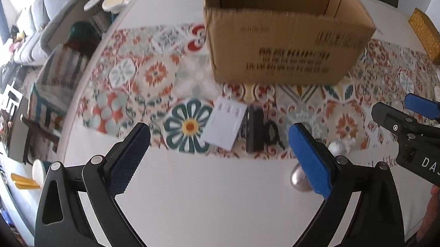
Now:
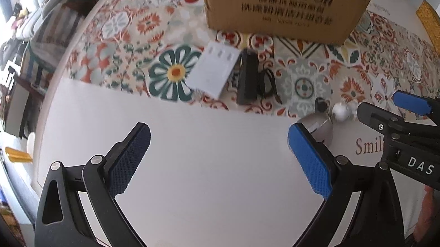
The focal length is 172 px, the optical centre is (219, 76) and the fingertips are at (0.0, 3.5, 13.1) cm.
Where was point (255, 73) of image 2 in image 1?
[261, 126]
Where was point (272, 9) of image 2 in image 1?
[274, 67]
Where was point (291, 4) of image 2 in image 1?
[291, 61]
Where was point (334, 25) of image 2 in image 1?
[331, 71]
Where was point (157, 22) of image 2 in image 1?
[164, 73]
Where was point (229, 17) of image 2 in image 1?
[234, 74]
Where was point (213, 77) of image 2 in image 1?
[225, 133]
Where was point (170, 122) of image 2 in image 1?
[189, 171]
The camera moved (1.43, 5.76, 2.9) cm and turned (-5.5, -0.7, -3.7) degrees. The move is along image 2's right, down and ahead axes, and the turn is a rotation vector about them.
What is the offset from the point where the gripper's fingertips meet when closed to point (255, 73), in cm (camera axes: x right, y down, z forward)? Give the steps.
In image 1: (261, 126)
Lens distortion: too large to triangulate
Estimated depth ≈ 20.4 cm
Right of the camera = (x - centre x) · depth / focal length = (255 - 219) · 20.4 / 172 = 4.3 cm
Down from the camera = (y - centre y) · depth / focal length = (73 - 76) · 20.4 / 172 = -0.4 cm
From the fingertips = (right, down, depth) - fingertips = (4.3, -0.4, 20.4) - (0.0, 3.5, 13.1) = (4.3, -3.9, 7.3) cm
If I closed now, would that point be between the fingertips? no
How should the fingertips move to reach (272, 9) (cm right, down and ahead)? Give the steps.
In image 1: (274, 67)
Lens distortion: too large to triangulate
Estimated depth ≈ 21.0 cm
Right of the camera ≈ 7.1 cm
Down from the camera ≈ -8.9 cm
From the fingertips = (right, down, depth) - fingertips = (7.1, -8.9, 21.0) - (0.0, 3.5, 13.1) = (7.1, -12.4, 7.9) cm
If I closed now, would that point be between the fingertips? no
